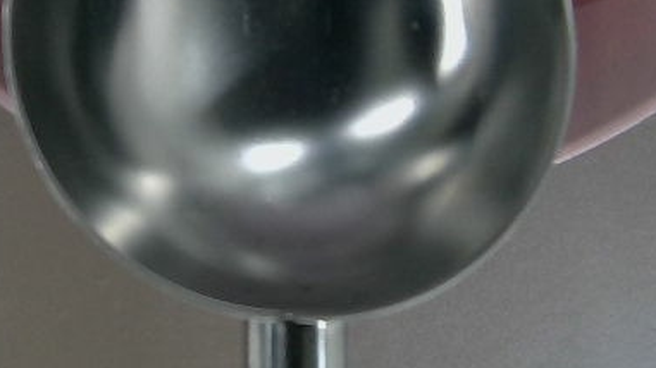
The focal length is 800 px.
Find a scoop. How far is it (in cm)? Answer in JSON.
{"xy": [290, 12], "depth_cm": 11.8}
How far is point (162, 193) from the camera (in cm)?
12.2
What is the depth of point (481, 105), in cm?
12.6
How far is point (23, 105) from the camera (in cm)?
12.8
